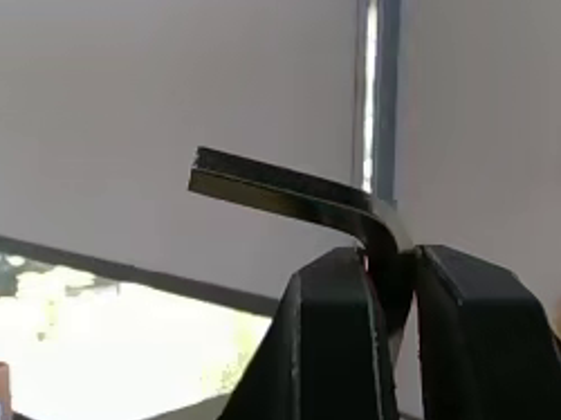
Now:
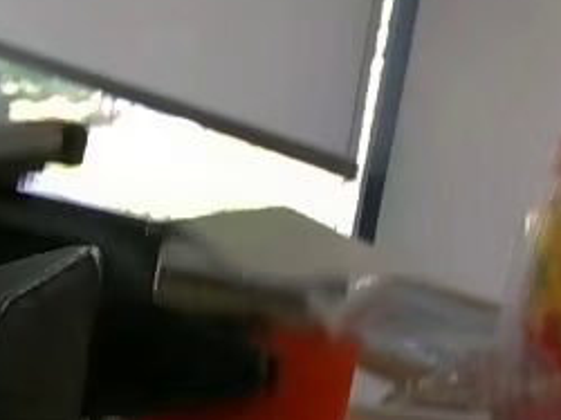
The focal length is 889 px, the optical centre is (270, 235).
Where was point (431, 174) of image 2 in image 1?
hidden
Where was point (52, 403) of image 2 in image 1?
on the gripper
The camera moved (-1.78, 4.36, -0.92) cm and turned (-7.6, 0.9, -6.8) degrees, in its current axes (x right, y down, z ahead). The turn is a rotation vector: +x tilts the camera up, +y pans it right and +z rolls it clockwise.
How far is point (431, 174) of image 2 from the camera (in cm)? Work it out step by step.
Same point in image 1: hidden, so can't triangulate
Depth by eye ≈ 86.4 cm
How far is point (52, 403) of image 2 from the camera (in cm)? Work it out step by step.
Same point in image 1: it moves with the camera, so can't triangulate
Depth by eye ≈ 8.6 cm
